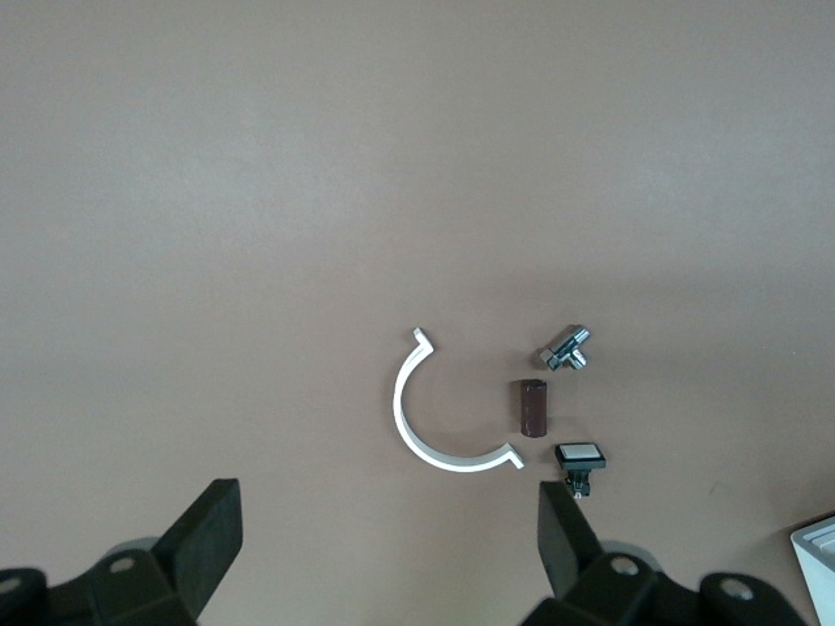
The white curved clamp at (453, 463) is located 44cm from the end effector's fingertips.
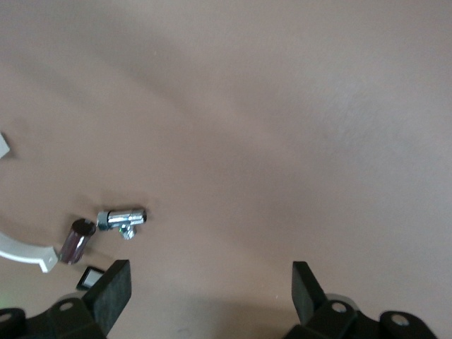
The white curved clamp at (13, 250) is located 35cm from the end effector's fingertips.
